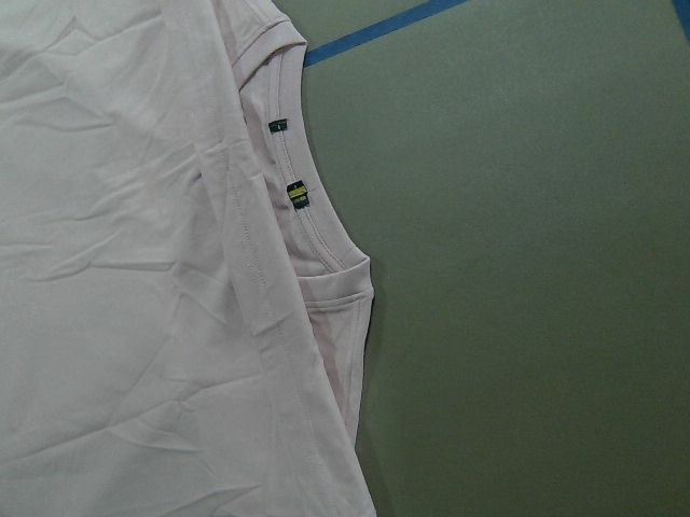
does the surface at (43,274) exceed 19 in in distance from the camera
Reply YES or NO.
NO.
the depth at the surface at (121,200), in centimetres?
36.3 cm.
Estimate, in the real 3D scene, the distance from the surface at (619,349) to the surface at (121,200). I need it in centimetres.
33.9 cm.
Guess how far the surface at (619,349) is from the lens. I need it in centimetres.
27.5 cm.
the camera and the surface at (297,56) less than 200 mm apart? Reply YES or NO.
NO.
